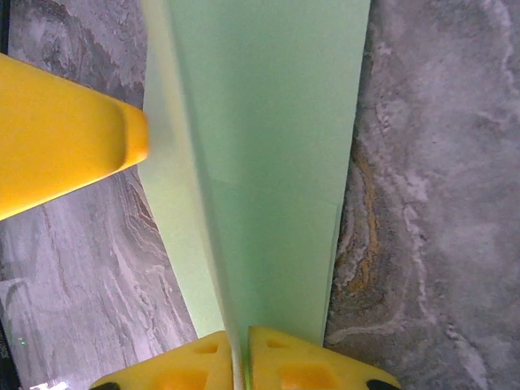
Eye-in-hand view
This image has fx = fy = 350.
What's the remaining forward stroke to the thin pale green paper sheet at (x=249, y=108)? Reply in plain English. Depth-wise, along the approach, the thin pale green paper sheet at (x=249, y=108) lies in front of the fingers by 32 millimeters.
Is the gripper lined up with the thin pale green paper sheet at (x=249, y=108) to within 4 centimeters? no
